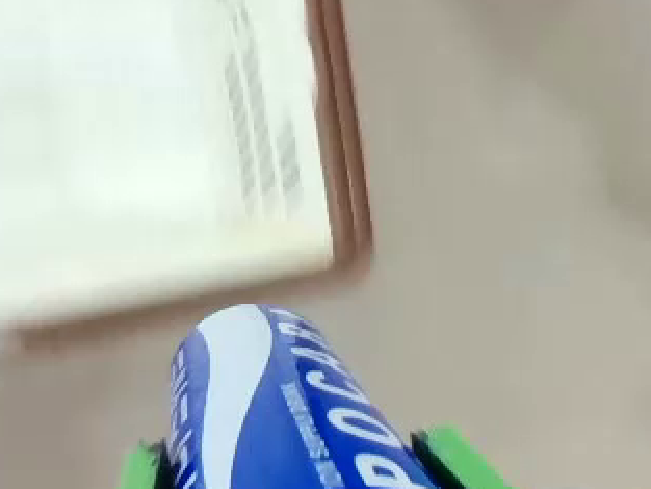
<question>Estimate, in the real 3D scene, the distance from the point at <358, 377> to the point at <460, 26>. Measure in centimetres. Leave out the unit.</question>
<answer>27.2</answer>
<question>I want to know how far the point at <335, 435> is from the camera. Measure in centimetres. Leave out the unit.</question>
<answer>11.7</answer>
<question>Camera distance of the point at <69, 48> (centimetres)? Leave out the unit.</question>
<answer>44.2</answer>
<question>Report the depth value at the point at <460, 26>. Measure in centimetres. Leave out the unit.</question>
<answer>54.6</answer>
<question>Is the point at <358, 377> less than 100 centimetres away from where the picture was taken? Yes or no?</question>
<answer>yes</answer>
<question>What's the camera's distance to the point at <545, 419> (centimetres)? Leave out the unit.</question>
<answer>60.4</answer>
